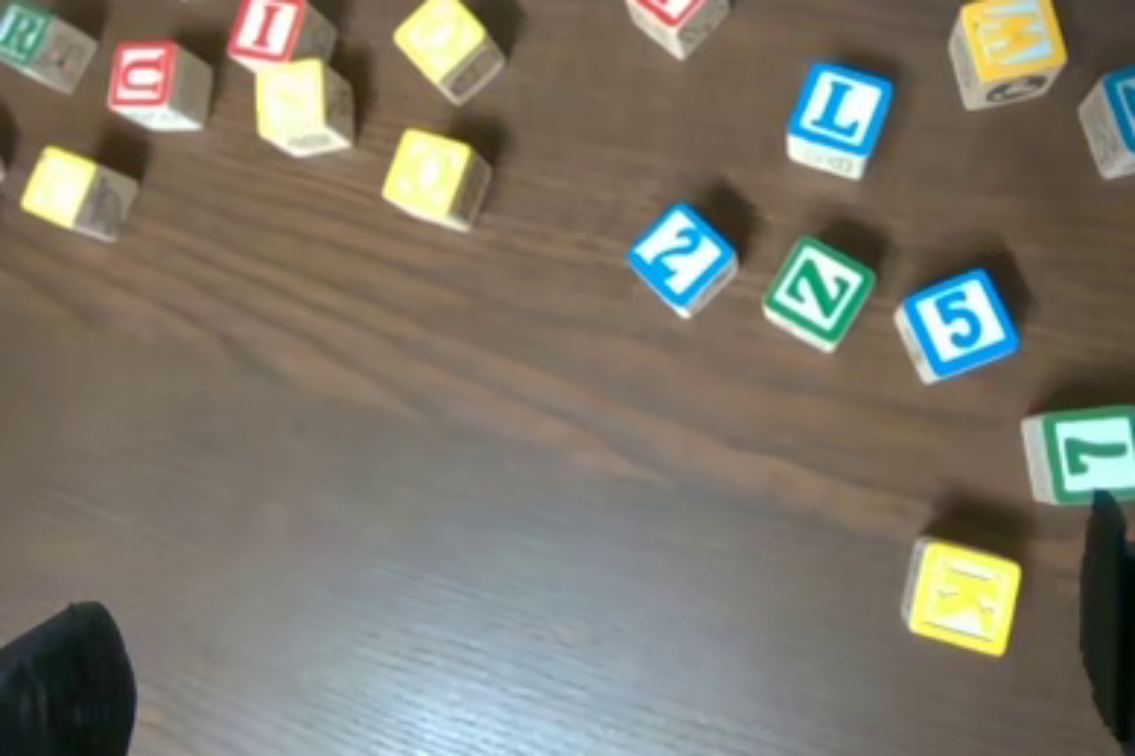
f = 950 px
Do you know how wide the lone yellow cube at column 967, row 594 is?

3.3 centimeters.

